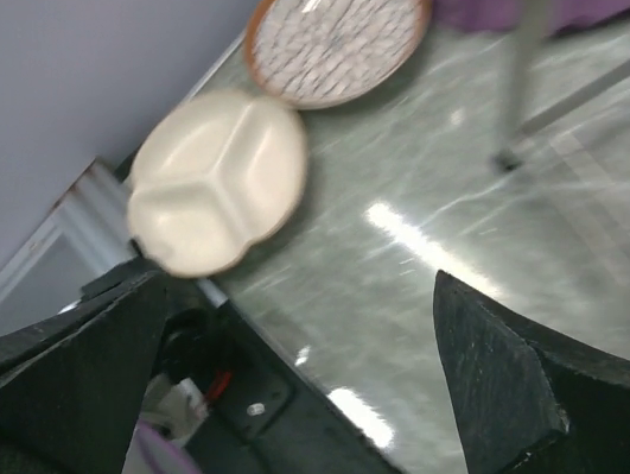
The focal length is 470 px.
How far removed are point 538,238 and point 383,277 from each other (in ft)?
0.459

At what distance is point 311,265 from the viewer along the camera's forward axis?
469 millimetres

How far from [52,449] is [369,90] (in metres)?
0.480

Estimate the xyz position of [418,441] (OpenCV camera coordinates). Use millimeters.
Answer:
(86, 170, 390)

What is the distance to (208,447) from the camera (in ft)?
1.437

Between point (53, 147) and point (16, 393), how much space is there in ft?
1.814

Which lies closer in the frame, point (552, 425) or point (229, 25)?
point (552, 425)

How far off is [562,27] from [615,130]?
0.113 meters

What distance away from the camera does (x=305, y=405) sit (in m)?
0.423

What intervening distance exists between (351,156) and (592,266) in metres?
0.245

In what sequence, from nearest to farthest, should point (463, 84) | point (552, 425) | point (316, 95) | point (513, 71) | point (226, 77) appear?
point (552, 425) → point (513, 71) → point (463, 84) → point (316, 95) → point (226, 77)

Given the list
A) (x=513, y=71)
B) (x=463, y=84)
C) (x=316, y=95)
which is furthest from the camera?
(x=316, y=95)

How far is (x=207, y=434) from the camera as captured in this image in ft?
1.450

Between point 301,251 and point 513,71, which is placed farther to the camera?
point 301,251

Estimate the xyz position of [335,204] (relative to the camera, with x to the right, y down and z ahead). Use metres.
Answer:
(0.021, -0.033, 0.480)

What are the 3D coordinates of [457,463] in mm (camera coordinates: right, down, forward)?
(114, 182, 375)

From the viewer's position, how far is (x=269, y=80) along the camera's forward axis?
21.96 inches

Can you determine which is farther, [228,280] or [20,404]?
[228,280]

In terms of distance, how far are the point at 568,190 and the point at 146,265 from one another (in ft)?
1.207

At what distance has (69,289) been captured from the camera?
1.810 ft

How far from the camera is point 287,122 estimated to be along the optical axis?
1.622 feet

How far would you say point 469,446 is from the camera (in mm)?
113

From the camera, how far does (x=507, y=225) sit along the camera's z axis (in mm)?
420
